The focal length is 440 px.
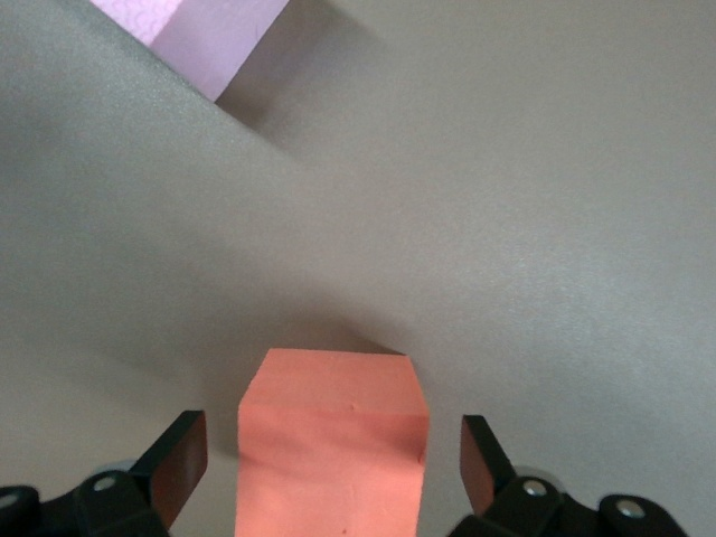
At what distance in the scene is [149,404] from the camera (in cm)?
19.5

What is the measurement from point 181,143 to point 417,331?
0.13 metres

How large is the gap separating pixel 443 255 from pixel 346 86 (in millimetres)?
82

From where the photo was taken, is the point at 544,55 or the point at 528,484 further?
the point at 544,55

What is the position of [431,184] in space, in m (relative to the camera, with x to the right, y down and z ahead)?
(0.030, -0.038, 0.185)

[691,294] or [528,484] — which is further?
[691,294]

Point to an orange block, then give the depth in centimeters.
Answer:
[332,449], 13.6 centimeters

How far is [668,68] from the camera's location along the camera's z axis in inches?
7.11

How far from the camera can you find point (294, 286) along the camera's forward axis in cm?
18.9

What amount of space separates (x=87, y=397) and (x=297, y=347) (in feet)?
0.32

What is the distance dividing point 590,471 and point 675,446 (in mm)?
42

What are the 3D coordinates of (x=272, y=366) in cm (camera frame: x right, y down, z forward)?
(-3.5, 3.6, 17.0)

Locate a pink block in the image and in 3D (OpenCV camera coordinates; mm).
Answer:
[208,34], at (-49, -76, 137)

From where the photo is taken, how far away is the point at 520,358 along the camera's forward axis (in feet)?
0.65

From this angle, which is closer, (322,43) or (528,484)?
(528,484)

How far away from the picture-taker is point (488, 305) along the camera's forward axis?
193mm

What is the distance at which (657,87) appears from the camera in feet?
0.60

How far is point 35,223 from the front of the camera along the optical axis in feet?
0.60

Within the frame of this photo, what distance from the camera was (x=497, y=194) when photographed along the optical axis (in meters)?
0.19
